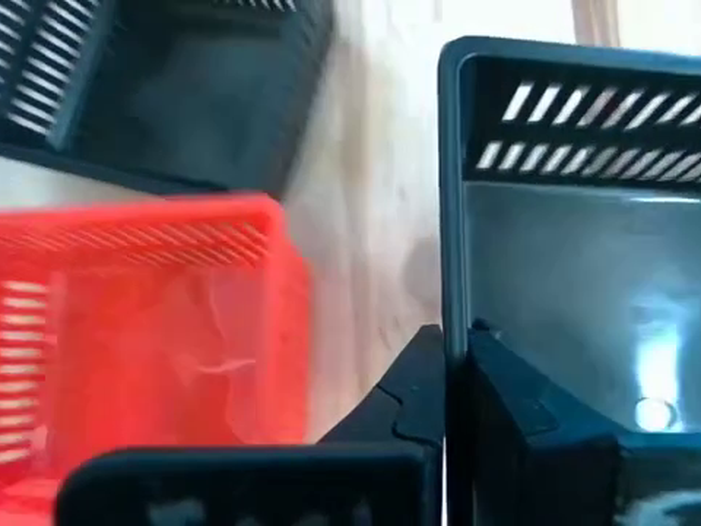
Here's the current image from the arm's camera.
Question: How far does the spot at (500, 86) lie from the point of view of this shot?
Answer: 0.110 m

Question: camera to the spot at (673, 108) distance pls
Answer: 0.112 m

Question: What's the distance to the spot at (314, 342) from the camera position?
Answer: 0.195 m

